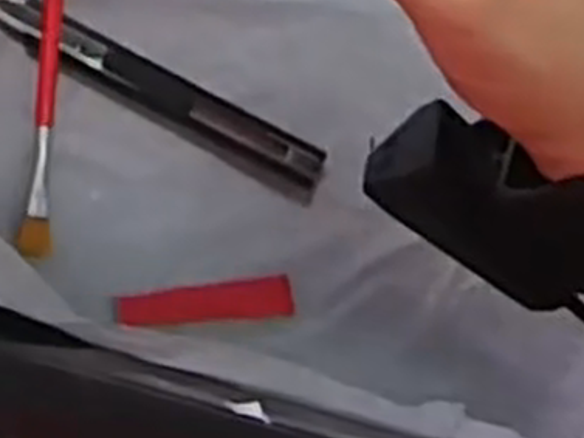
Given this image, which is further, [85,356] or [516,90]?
[85,356]

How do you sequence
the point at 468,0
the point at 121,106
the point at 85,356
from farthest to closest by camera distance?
1. the point at 121,106
2. the point at 85,356
3. the point at 468,0

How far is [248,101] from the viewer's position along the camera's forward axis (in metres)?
0.44

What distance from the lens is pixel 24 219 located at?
416 mm

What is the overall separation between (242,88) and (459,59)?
173 millimetres

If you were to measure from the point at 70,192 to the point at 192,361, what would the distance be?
77 millimetres

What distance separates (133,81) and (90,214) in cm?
5.0

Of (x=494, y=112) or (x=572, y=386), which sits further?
(x=572, y=386)

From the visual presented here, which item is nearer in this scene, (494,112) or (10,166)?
(494,112)

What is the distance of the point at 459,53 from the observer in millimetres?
277

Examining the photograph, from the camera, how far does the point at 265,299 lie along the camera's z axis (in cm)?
44.2

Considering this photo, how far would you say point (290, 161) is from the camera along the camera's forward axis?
0.45 metres

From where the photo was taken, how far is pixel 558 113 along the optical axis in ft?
0.95

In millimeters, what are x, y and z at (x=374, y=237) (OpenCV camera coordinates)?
(29, 7, 453)

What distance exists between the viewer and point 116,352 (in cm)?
39.2

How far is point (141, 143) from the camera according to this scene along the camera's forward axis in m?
0.44

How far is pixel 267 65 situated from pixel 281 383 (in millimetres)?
114

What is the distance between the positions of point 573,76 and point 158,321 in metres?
0.20

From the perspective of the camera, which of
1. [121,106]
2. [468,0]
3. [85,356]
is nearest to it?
[468,0]

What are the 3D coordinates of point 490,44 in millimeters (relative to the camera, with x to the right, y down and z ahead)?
(43, -38, 276)

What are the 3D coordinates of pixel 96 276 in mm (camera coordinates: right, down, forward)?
(-69, 20, 432)

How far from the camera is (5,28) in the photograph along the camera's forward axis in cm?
42.3

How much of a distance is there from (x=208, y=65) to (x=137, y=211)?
2.28 inches
